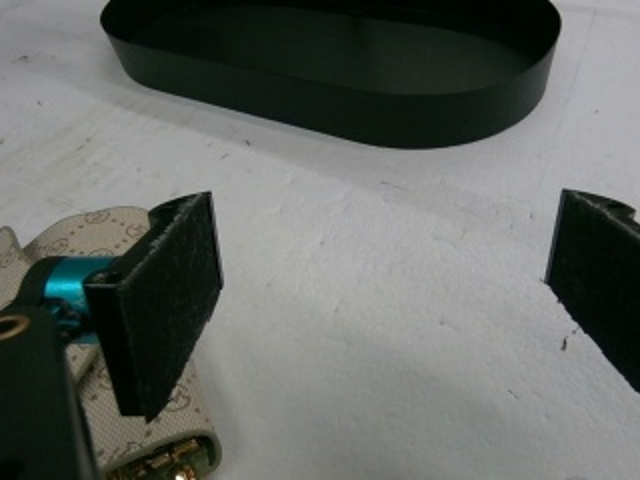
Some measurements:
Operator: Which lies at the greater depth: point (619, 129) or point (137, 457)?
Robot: point (619, 129)
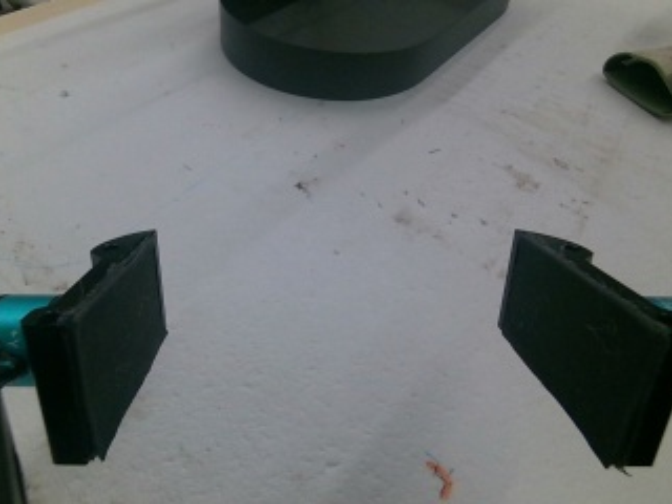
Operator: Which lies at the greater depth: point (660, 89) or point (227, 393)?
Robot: point (660, 89)
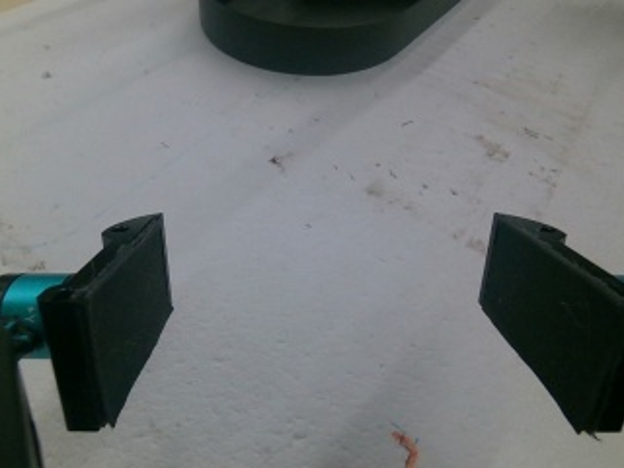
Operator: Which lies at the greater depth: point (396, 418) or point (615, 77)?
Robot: point (615, 77)
